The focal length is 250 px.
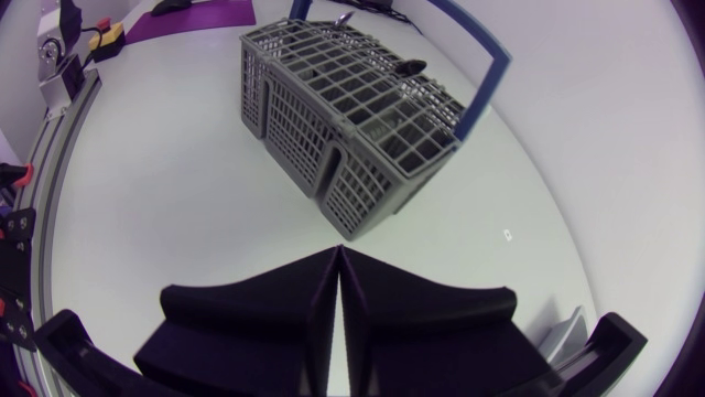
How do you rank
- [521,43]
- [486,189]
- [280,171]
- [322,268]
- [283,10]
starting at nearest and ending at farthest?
[322,268] → [280,171] → [486,189] → [521,43] → [283,10]

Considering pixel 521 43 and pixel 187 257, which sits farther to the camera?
pixel 521 43

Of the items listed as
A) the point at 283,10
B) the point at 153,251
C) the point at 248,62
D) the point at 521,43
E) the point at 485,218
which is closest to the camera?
the point at 153,251

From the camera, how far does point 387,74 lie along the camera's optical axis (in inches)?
8.54

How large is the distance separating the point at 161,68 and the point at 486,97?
0.473m

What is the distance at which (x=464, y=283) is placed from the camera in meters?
0.257

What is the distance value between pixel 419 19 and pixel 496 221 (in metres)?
0.754

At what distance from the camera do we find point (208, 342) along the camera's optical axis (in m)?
0.034

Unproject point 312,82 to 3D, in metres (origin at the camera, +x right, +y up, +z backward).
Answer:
(-0.024, 0.083, -0.187)

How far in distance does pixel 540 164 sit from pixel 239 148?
0.629m

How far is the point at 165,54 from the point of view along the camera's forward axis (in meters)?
0.342

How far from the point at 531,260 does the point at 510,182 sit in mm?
155

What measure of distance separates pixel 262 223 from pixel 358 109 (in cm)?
14.1

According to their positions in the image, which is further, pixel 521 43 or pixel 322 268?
pixel 521 43

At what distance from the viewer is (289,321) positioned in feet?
0.122

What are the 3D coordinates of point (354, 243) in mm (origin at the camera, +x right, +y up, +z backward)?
(12, -58, -251)

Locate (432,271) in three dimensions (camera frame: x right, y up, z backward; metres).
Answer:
(0.100, -0.096, -0.255)

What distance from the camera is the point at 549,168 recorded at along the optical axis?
1.456 feet

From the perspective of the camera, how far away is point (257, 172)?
0.264m

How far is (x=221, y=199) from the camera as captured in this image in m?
0.236

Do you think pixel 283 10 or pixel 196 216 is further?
pixel 283 10

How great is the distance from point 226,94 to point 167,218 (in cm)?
20.1

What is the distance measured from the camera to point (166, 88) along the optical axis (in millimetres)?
296
